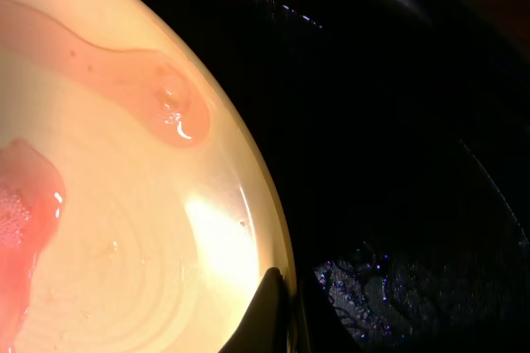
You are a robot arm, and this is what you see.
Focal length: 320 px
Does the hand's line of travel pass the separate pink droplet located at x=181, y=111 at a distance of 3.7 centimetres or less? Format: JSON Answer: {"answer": false}
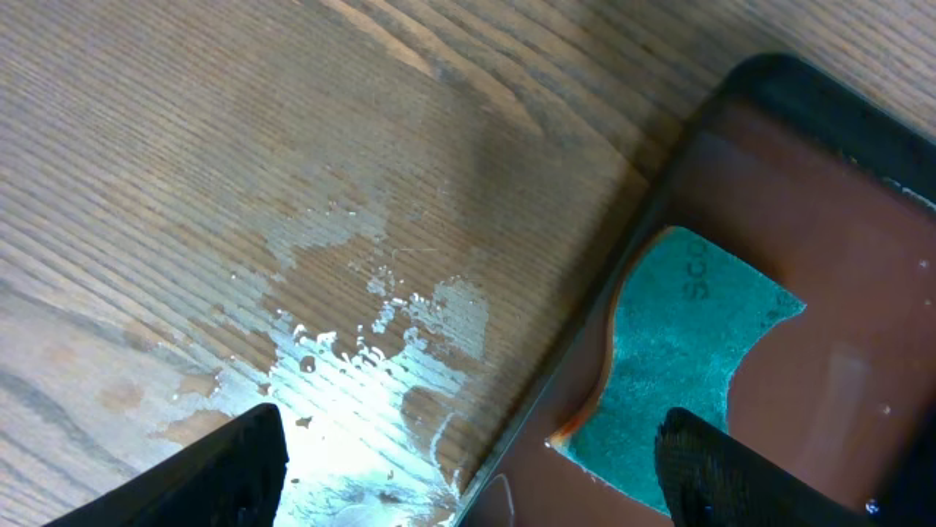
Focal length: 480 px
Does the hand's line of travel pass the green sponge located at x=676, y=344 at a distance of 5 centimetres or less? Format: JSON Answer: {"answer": false}
